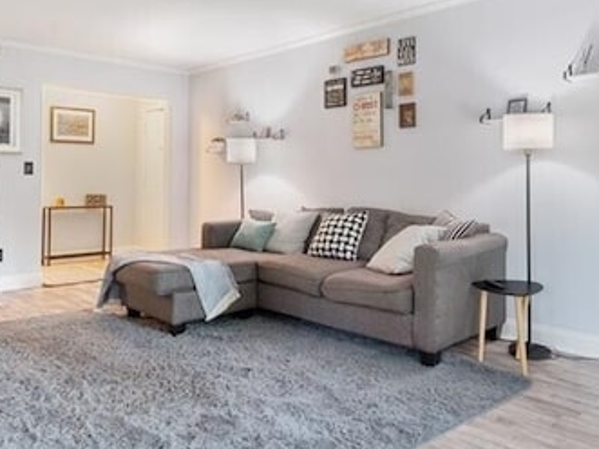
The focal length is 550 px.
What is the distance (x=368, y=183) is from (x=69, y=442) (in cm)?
296

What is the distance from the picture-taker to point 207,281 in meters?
3.87

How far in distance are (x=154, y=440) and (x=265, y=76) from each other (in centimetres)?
392

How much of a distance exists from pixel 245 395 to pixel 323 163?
8.53 ft

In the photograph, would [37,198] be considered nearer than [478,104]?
No

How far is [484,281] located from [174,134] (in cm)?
424

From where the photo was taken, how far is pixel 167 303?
378 centimetres

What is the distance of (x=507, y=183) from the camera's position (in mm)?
3691

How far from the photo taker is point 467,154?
12.7ft

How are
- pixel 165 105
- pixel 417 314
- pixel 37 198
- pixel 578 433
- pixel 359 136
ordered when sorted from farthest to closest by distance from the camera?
pixel 165 105 → pixel 37 198 → pixel 359 136 → pixel 417 314 → pixel 578 433

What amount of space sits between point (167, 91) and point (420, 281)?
428 cm

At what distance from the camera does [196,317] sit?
387 centimetres

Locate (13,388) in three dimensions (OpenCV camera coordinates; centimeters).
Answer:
(-141, 80, 284)

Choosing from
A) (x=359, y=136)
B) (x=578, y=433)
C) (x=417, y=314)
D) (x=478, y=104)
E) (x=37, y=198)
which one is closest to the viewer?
(x=578, y=433)

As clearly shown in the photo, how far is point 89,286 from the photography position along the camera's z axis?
217 inches

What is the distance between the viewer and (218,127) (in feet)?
20.0

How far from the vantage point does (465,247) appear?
326 cm

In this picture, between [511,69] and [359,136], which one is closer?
[511,69]

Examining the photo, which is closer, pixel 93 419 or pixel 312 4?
pixel 93 419

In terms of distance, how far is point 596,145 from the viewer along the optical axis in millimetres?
3275

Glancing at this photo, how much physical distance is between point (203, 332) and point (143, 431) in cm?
149

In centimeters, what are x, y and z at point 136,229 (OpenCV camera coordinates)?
(-235, 4, 808)

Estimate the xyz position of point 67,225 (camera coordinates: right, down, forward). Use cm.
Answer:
(-305, -1, 738)
